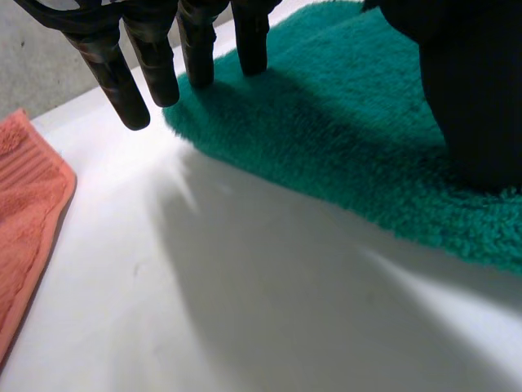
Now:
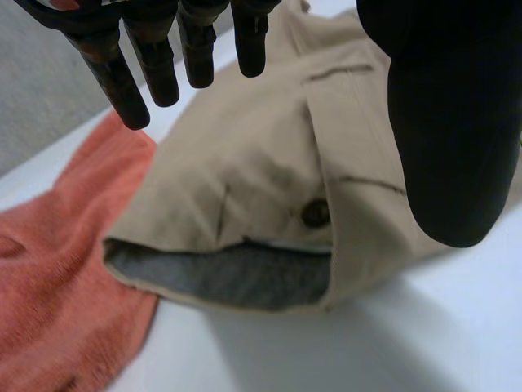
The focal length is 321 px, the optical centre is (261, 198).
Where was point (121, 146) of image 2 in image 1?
[20, 173]
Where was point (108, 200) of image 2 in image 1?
out of view
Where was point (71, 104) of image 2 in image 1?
[17, 93]
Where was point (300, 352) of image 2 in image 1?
out of view
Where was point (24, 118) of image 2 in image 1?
out of view
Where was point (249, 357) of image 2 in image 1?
out of view
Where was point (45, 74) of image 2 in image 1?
out of view
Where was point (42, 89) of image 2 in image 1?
out of view
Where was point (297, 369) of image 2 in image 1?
out of view
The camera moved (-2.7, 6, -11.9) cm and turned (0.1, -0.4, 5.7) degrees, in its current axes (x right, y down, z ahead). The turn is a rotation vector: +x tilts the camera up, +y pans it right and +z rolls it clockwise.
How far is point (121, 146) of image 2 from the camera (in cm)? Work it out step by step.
In image 1: (20, 173)
Lens distortion: small
Without the rotation = (20, 173) rotated by (-0.1, 0.4, -5.7) degrees = (22, 198)
Disparity in x = 22 - 121 = -99 px
Pixels from centre = 22 - 261 = -239 px
Depth = (focal length * move right - pixels from centre * move ahead) / disparity = (321 * (-2.7) - (-239) * (-11.9)) / (-99) = (-866.7 - 2844.1) / (-99) = -3710.8 / (-99) = 37.5 cm
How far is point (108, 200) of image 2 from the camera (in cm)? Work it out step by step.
In image 1: out of view, so can't triangulate
Depth by eye ~ 30.9 cm
